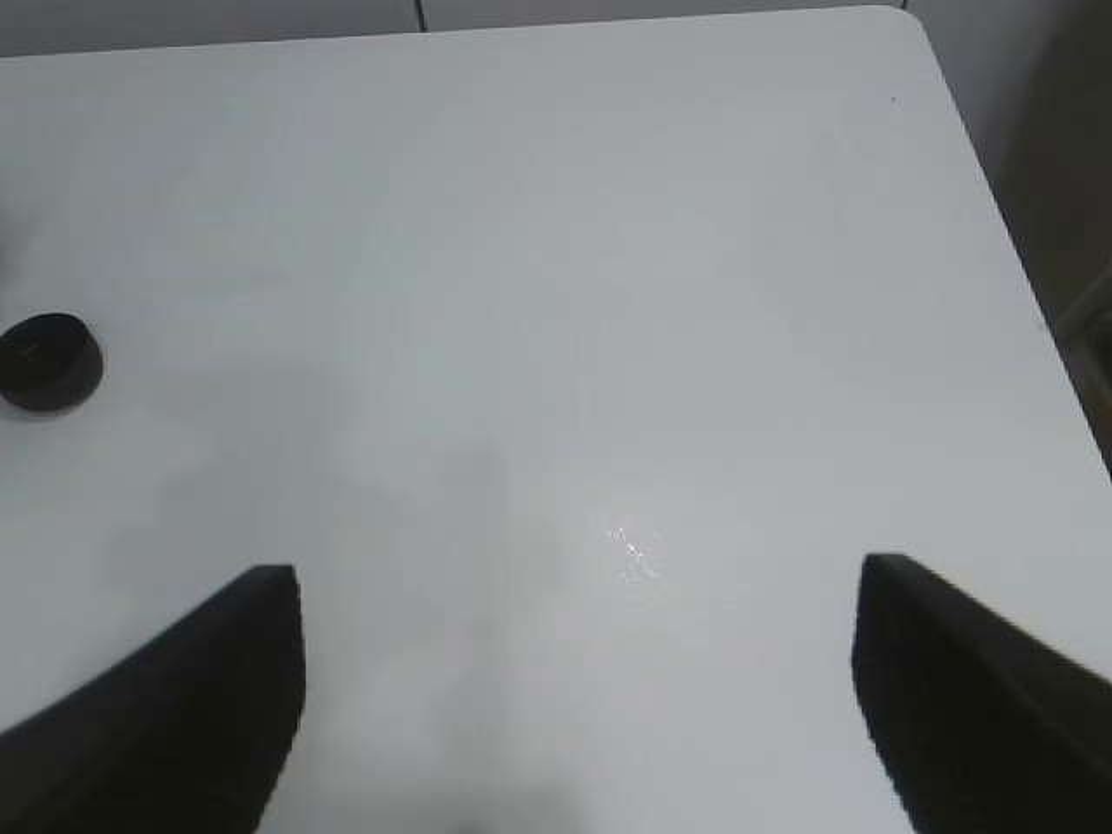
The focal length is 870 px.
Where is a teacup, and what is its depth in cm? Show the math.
Location: (47, 364)
Edges: (52, 313), (52, 412)
Span in pixels = 412 - 313 = 99 px
True span ≈ 4.9 cm
Distance from the camera = focal length · true span / span in pixels = 870 · 4.9 / 99 = 43.1 cm
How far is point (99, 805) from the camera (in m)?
0.072
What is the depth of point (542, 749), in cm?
33.5
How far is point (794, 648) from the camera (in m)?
0.355
